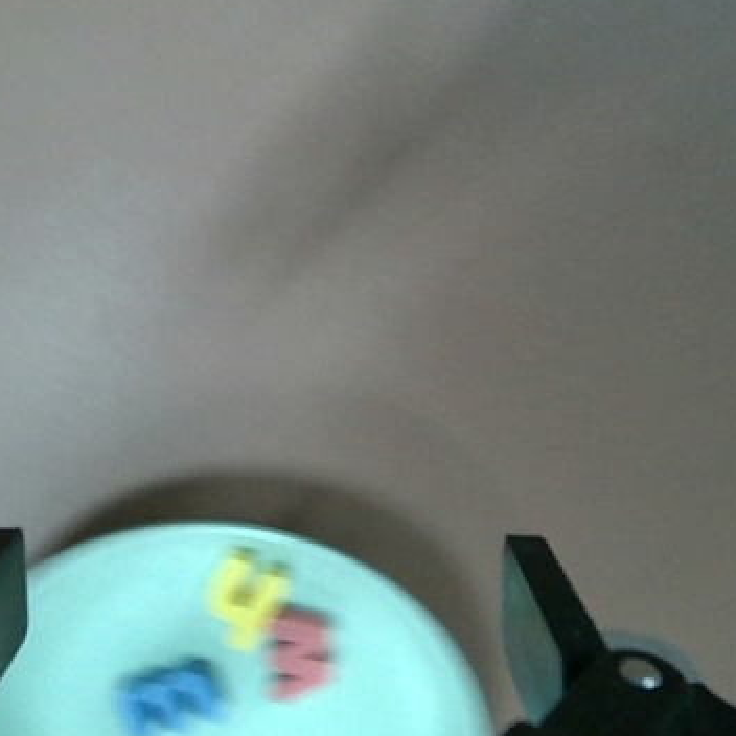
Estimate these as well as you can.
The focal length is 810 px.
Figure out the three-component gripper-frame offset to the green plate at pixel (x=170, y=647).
Left 1.8 in, down 3.7 in, forward 5.3 in
